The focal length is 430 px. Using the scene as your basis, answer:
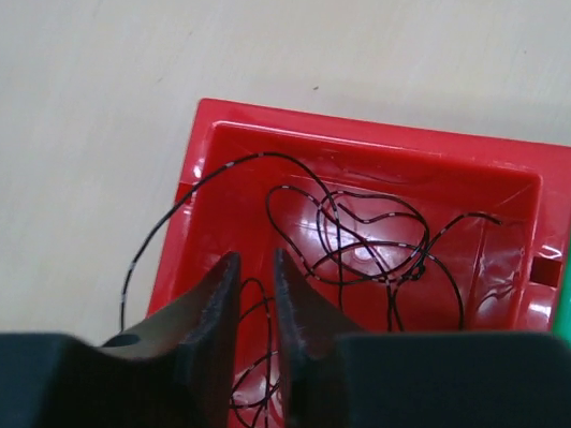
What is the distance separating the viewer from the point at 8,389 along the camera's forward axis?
1.22 inches

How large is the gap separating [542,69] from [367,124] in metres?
0.114

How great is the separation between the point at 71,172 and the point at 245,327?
0.150 metres

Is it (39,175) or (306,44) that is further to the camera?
(39,175)

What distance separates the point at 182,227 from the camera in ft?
0.472

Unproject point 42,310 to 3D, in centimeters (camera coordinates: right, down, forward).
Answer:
(-14.8, 5.9, 25.2)

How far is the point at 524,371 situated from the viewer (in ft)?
0.107

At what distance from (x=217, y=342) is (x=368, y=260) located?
0.416 ft

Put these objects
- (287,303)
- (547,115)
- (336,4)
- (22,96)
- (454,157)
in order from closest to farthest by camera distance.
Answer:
1. (287,303)
2. (454,157)
3. (547,115)
4. (336,4)
5. (22,96)

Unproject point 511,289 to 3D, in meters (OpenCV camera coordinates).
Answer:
(0.064, 0.021, 0.122)

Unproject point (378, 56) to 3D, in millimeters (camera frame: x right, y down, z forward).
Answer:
(47, -80, 213)

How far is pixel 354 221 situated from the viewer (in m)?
0.203

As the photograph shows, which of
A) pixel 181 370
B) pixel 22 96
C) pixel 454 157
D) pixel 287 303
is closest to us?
pixel 181 370

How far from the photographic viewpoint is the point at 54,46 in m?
0.274

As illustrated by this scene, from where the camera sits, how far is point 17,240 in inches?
10.38

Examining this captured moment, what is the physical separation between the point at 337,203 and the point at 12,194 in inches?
8.42

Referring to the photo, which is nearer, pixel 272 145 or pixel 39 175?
pixel 272 145

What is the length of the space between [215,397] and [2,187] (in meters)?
0.264

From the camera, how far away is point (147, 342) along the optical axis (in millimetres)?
71

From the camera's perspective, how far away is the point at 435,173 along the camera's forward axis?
0.451ft

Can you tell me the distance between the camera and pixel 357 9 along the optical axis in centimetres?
21.9

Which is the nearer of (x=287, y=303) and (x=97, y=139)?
(x=287, y=303)

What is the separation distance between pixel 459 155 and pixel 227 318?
0.263 ft
